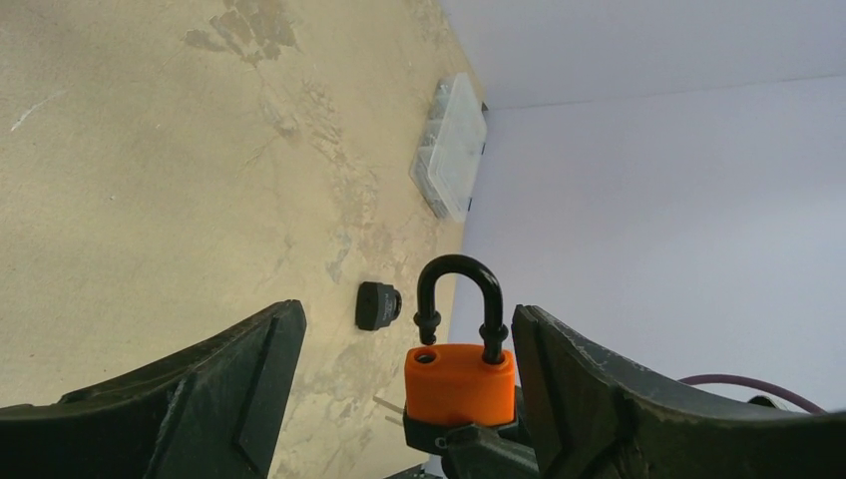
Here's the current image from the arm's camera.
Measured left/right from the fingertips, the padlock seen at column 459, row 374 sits 0.019 metres to the right.
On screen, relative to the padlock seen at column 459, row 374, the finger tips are higher.
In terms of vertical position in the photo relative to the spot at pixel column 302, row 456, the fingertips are further up.
